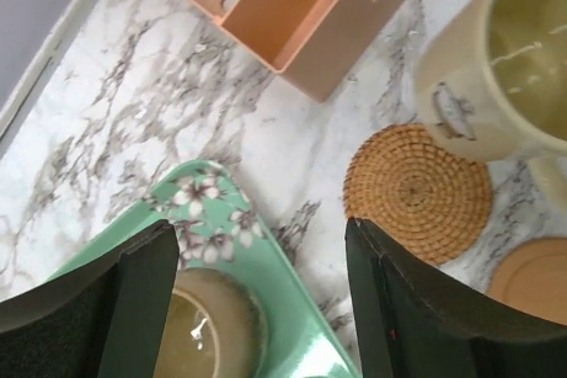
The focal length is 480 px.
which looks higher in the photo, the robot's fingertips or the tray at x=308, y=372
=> the robot's fingertips
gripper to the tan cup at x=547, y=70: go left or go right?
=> right
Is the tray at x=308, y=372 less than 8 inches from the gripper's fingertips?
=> no
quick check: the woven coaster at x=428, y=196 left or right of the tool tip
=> right
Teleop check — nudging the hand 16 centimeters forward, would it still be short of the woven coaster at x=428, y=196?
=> no
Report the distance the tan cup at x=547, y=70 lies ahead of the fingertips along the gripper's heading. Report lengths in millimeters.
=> about 106 millimeters
